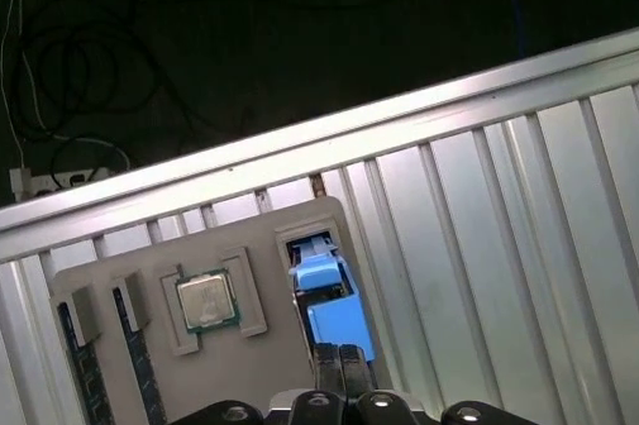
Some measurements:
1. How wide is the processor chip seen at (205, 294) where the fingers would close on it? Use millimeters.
About 34 millimeters.
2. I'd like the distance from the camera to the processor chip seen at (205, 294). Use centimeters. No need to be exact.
About 33 centimeters.
